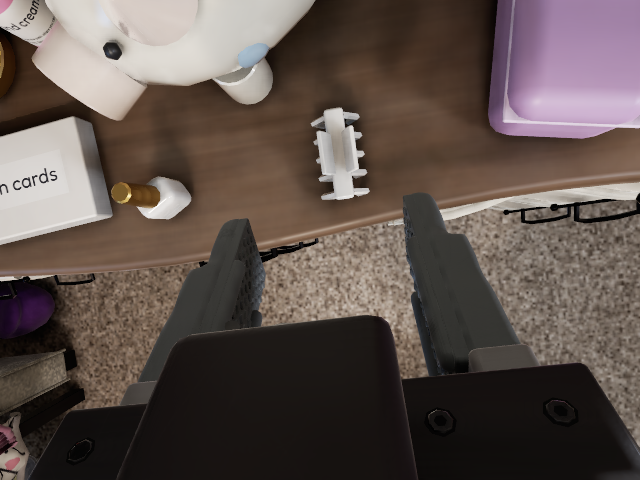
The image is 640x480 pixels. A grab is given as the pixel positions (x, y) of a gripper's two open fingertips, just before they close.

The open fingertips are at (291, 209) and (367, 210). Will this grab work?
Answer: No

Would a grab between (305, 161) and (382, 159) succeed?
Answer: Yes

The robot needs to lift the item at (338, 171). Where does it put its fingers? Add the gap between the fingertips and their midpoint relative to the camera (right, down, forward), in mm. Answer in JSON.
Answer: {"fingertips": [[302, 165], [381, 152]], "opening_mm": 52, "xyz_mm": [14, -53, 268]}

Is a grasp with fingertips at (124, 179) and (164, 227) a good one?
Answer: Yes

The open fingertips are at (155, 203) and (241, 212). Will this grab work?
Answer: No

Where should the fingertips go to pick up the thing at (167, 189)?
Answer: [[132, 222], [172, 171]]

